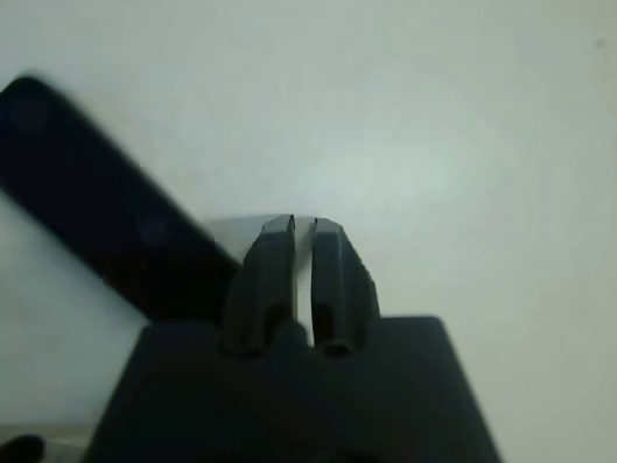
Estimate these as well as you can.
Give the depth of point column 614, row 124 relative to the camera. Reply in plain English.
That's 14.0 cm.
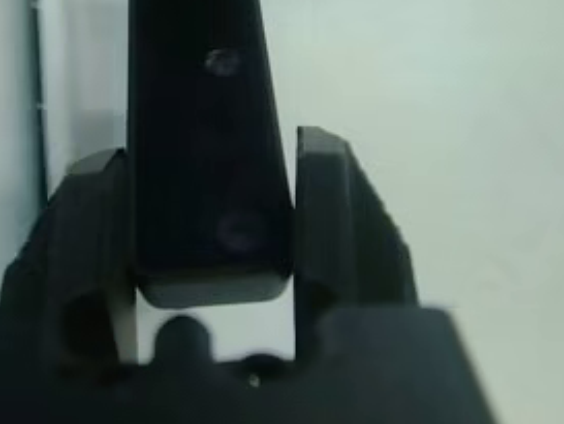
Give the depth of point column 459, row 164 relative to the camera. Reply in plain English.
That's 19.9 cm.
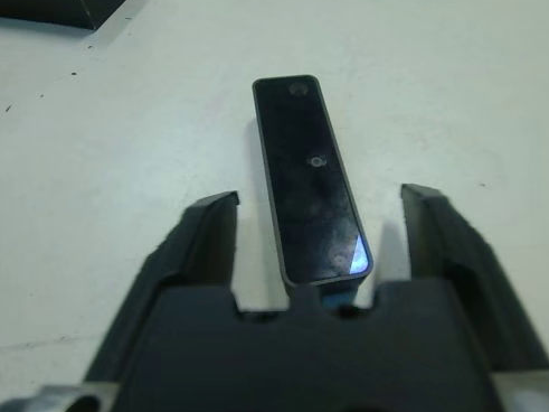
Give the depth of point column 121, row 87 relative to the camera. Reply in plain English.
That's 16.0 cm.
